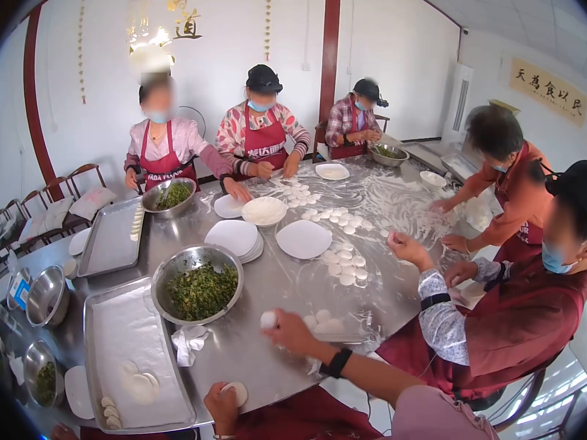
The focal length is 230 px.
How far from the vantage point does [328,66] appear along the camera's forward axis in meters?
2.377

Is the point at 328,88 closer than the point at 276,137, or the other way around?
the point at 276,137

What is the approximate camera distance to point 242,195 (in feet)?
3.202

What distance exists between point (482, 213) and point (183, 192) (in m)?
1.556

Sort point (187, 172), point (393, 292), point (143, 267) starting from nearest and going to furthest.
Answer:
1. point (393, 292)
2. point (143, 267)
3. point (187, 172)

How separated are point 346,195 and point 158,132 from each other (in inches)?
40.88

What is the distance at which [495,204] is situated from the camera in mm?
1197

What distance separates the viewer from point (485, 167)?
798 mm

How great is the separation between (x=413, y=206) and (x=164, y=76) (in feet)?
4.406

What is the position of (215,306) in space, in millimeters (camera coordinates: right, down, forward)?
(-220, 244, 577)

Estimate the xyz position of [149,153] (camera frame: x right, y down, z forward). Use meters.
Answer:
(-0.776, -0.345, 0.987)

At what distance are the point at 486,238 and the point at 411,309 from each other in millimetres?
463

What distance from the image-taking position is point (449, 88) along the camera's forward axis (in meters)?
4.850

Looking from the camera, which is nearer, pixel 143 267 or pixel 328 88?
pixel 143 267

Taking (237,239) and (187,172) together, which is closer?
(237,239)

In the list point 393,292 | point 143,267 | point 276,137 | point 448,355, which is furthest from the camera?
point 276,137

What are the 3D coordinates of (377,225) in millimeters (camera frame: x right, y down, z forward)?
(355, 25, 914)

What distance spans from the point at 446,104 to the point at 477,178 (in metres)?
6.351

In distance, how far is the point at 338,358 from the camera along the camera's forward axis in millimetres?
359

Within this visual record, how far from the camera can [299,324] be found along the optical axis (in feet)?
1.432

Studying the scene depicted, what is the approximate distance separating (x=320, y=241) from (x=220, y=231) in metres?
0.363

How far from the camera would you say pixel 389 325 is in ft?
1.870

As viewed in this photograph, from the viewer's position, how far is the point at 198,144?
1.058m
